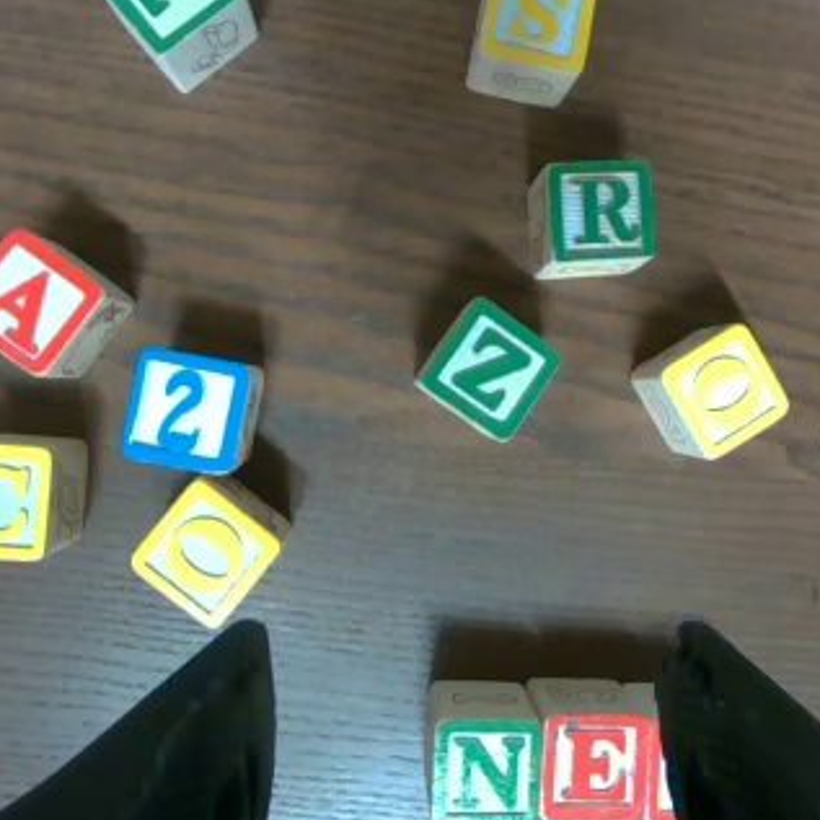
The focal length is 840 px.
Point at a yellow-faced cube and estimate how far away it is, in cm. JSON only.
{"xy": [710, 389], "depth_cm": 23.8}
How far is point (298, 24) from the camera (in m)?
0.257
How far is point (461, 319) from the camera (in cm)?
23.2
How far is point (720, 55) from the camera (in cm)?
27.1
